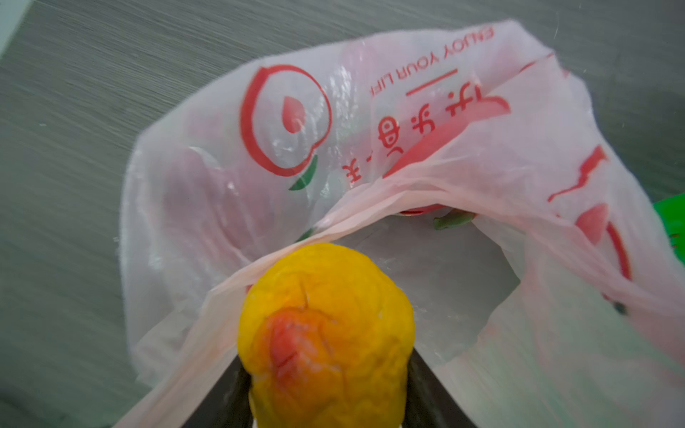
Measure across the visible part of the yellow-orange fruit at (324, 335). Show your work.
True span: about 5.8 cm
Endpoints: (238, 335), (414, 335)
Apparent span = 414 - 238 = 176 px
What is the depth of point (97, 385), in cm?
21.6
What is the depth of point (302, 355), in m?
0.07
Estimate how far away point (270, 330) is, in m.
0.07
